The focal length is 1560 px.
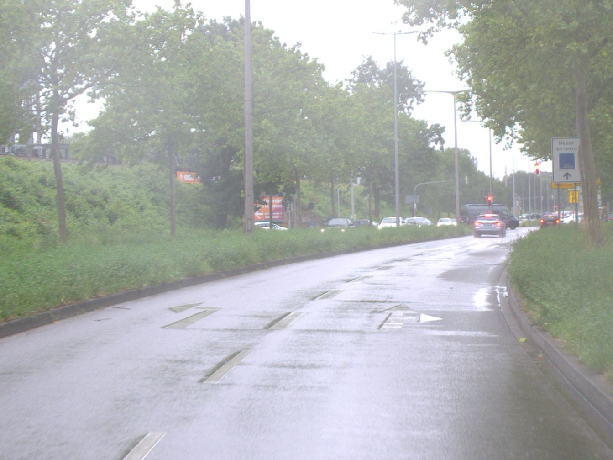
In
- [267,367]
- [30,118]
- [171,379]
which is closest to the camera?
[171,379]

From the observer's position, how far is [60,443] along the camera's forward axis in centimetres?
990

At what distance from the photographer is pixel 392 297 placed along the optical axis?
55.5ft

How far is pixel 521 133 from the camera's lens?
16.7 m

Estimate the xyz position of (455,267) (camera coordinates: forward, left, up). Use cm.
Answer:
(1674, -159, -40)

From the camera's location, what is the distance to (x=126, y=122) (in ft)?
222

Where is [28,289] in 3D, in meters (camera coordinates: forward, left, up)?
(19.15, 3.40, -0.73)

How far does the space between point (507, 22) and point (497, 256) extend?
2470 millimetres

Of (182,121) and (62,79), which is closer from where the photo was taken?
(62,79)

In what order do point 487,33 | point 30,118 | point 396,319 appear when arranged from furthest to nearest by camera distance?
point 30,118 > point 396,319 > point 487,33

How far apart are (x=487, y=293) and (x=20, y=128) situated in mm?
37448

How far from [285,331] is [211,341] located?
125 centimetres

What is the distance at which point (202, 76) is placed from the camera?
6636 cm

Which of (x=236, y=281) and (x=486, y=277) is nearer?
(x=486, y=277)

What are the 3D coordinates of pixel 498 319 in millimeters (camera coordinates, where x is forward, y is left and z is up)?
(16716, -2054, -955)

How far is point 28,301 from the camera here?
19.1 metres

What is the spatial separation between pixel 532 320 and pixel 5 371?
8.36 meters

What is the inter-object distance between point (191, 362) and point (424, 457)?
542 centimetres

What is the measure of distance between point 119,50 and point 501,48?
114ft

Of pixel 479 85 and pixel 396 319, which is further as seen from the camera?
pixel 396 319

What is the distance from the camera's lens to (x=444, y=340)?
16.9 metres

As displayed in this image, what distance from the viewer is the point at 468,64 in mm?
16799

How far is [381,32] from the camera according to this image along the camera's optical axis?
1683cm
